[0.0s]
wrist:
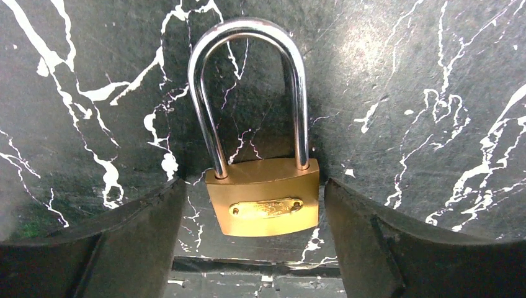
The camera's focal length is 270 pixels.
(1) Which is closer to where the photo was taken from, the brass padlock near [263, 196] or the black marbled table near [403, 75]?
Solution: black marbled table
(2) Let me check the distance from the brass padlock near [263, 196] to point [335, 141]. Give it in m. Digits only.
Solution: 0.045
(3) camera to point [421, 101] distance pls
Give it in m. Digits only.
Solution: 0.122
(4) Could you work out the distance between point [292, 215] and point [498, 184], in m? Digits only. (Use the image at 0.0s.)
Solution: 0.127
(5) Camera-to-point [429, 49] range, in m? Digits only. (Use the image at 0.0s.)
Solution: 0.107
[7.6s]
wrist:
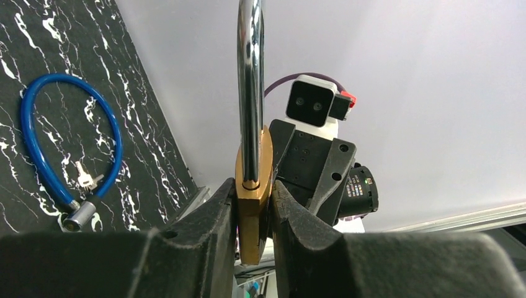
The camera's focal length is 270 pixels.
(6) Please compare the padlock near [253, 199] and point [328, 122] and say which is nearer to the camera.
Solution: padlock near [253, 199]
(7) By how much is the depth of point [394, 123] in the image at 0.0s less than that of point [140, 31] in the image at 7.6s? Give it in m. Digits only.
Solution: 0.569
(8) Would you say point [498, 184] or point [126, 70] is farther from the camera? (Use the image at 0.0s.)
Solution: point [498, 184]
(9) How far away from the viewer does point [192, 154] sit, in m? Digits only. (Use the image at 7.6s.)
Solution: 0.787
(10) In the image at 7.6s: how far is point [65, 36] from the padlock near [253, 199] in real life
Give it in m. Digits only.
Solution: 0.542
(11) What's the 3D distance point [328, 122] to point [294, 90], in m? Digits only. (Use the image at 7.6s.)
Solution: 0.047
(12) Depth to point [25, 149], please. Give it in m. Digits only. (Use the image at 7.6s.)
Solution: 0.350
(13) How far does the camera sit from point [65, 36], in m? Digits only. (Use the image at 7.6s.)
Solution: 0.470
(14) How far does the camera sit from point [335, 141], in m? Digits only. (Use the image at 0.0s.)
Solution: 0.135
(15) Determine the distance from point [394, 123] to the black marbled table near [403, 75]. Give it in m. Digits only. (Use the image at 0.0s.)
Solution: 0.025
